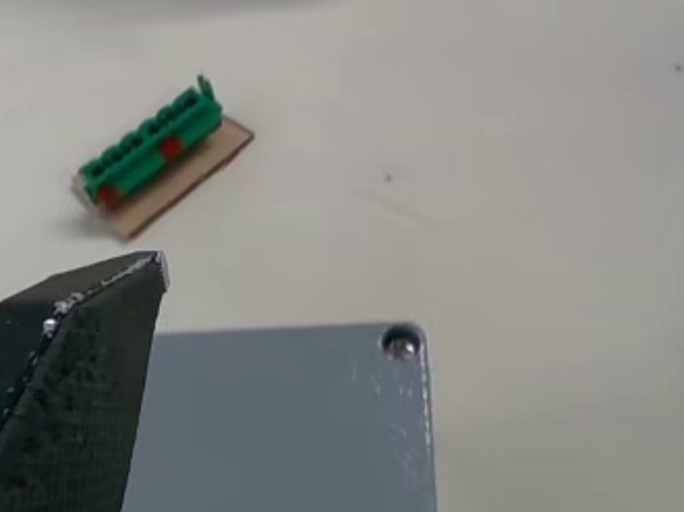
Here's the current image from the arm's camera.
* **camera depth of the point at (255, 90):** 0.26 m
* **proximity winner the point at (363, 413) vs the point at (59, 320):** the point at (59, 320)
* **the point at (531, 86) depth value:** 0.25 m
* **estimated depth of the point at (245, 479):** 0.14 m
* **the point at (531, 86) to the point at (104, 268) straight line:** 0.19 m
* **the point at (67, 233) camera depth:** 0.24 m
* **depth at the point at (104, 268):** 0.09 m
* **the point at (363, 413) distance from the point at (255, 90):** 0.14 m
